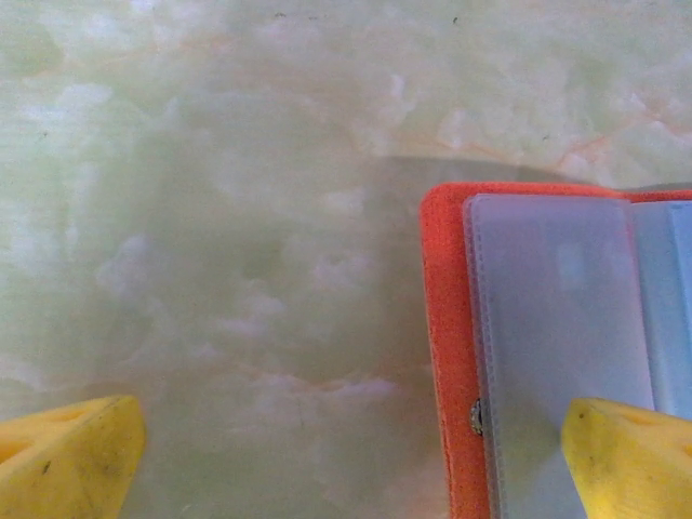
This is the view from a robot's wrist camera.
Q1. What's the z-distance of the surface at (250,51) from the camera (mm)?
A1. about 110 millimeters

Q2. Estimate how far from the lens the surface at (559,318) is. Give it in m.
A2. about 0.104 meters

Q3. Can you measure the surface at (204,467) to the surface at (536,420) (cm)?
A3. about 7.8 centimeters

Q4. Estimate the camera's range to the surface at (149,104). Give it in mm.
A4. about 103 millimeters

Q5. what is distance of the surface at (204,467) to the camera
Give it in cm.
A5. about 9.8 centimeters

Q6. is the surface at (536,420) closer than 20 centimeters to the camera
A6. yes

